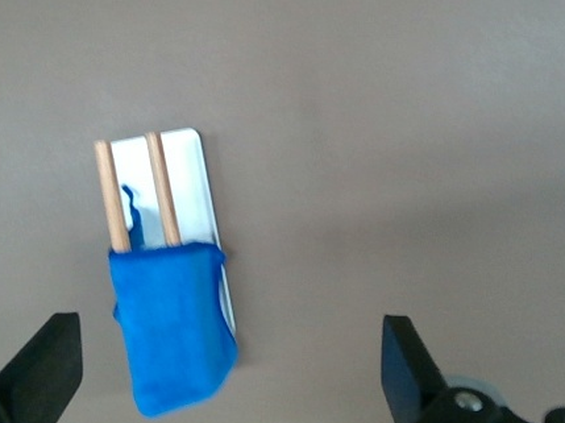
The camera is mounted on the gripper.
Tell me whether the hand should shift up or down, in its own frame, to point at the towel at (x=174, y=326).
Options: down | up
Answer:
down
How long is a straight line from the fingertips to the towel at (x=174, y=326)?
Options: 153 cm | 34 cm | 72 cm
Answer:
34 cm
